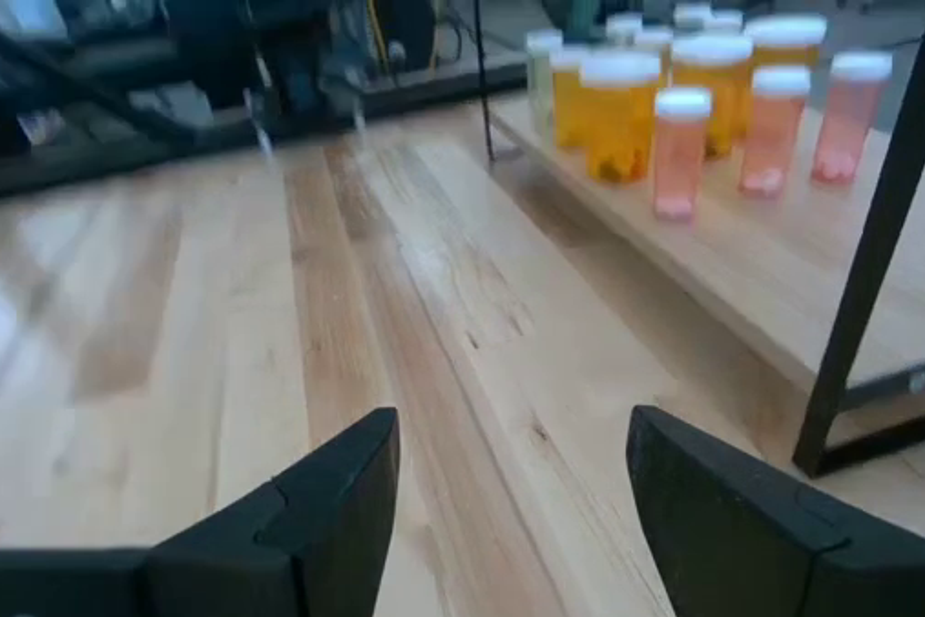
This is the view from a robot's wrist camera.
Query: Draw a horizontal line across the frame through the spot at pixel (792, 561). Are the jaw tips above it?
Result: Yes.
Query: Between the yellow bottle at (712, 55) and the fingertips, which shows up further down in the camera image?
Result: In the camera image, the fingertips appear further down.
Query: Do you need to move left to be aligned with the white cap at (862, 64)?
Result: no
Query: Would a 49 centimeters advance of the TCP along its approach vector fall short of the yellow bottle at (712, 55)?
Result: no
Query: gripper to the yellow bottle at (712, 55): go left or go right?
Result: Right, no doubt.
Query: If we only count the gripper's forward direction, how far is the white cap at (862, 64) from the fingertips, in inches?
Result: I'd say 9.2 inches.
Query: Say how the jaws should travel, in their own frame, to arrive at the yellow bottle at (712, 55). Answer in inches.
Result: Move the gripper 5.1 inches to the right, 3.4 inches up and 10.7 inches forward.
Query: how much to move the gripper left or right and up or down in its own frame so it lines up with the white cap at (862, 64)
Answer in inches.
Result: To line the gripper up with the white cap at (862, 64) in its own frame, it should move 7.6 inches to the right and 3.1 inches up.
